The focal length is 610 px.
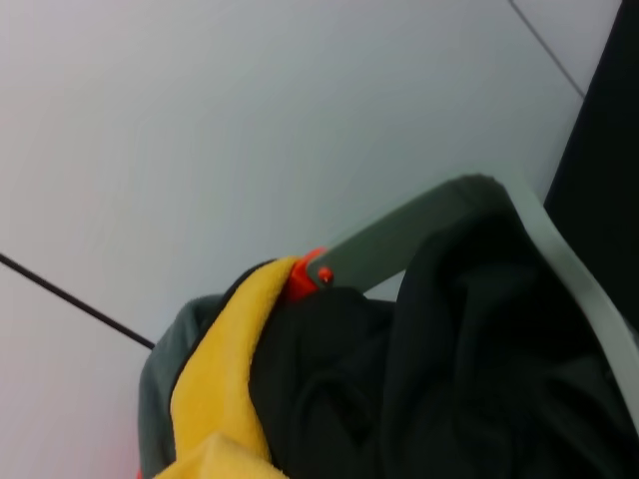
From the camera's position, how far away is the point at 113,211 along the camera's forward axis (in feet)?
1.345

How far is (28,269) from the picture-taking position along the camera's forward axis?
38.4 cm

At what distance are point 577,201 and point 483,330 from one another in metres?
0.379

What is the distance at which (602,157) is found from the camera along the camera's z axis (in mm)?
584

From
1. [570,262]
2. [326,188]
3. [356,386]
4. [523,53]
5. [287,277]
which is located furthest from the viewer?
[523,53]

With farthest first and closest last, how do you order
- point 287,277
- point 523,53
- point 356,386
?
point 523,53 → point 287,277 → point 356,386

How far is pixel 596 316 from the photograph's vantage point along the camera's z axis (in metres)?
0.232

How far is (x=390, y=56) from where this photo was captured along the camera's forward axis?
0.508 meters

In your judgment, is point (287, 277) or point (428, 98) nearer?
point (287, 277)

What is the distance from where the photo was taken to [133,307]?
41.7 centimetres

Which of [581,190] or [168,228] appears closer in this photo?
[168,228]

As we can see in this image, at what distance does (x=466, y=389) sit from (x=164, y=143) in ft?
0.891

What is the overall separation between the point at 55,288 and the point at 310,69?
0.801 ft

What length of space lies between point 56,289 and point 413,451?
0.251m

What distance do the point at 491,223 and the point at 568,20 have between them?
1.399ft

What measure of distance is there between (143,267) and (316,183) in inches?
5.85

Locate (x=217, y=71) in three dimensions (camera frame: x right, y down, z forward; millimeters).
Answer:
(-68, -123, 436)

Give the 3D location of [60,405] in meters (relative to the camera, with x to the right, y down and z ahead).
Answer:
(-0.162, 0.105, 0.394)

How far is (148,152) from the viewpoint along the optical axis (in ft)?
1.374

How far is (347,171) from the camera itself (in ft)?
1.623

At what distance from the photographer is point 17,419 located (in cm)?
38.2

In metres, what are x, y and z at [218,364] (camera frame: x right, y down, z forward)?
(-0.052, 0.067, 0.335)

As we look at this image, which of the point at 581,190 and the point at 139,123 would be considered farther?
the point at 581,190
